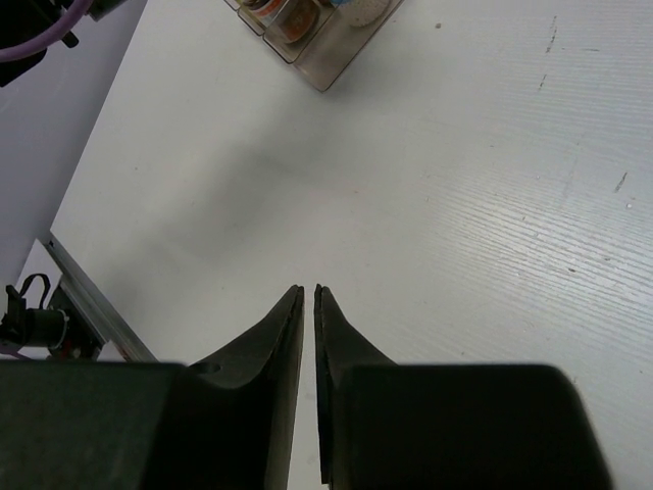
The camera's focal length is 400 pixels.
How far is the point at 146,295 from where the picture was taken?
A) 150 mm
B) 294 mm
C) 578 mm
C)
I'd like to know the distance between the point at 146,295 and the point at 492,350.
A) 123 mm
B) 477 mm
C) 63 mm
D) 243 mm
B)
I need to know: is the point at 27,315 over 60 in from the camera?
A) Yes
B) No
B)
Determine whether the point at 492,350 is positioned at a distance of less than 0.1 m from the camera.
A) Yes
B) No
B)
